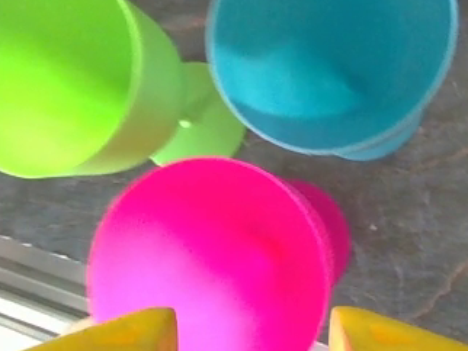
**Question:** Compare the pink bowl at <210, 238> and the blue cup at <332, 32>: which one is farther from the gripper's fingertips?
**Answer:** The blue cup.

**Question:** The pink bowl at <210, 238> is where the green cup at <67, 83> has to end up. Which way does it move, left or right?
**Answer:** Right.

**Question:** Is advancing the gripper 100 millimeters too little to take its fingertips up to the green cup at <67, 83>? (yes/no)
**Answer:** Yes.

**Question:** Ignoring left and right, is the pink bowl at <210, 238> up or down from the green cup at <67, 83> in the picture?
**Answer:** Down.

